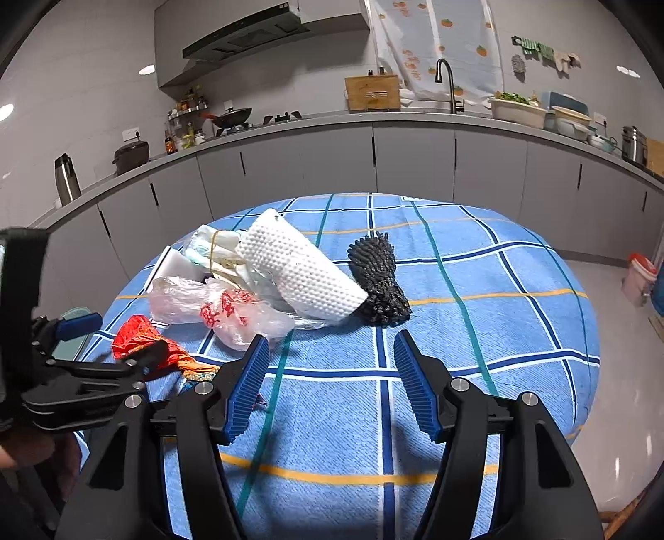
depth to the blue checked tabletop at (476, 331): 18 cm
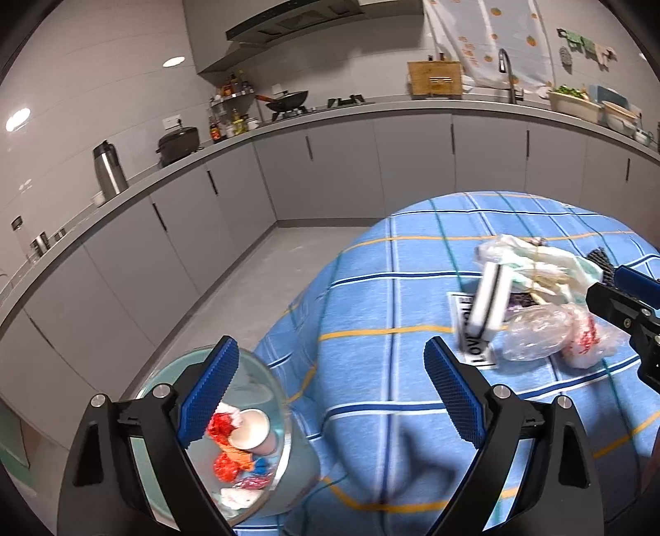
depth to the white box at (489, 311): 17 cm
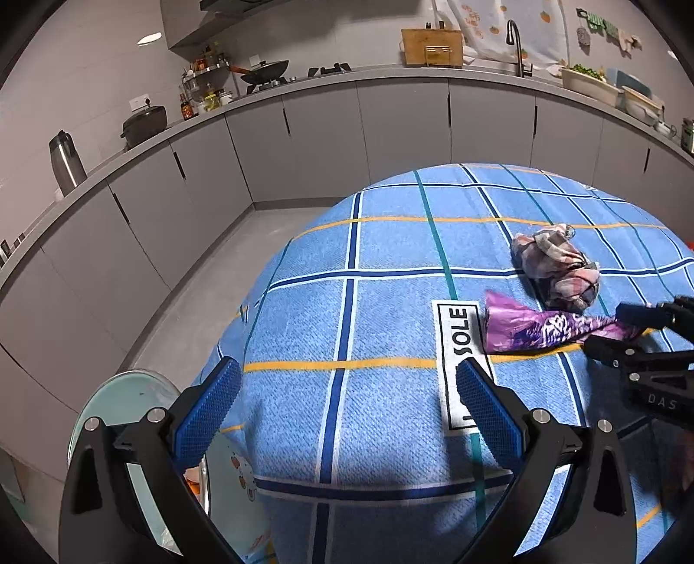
depth to the woven blue checked tablecloth at (391, 303): 19 cm
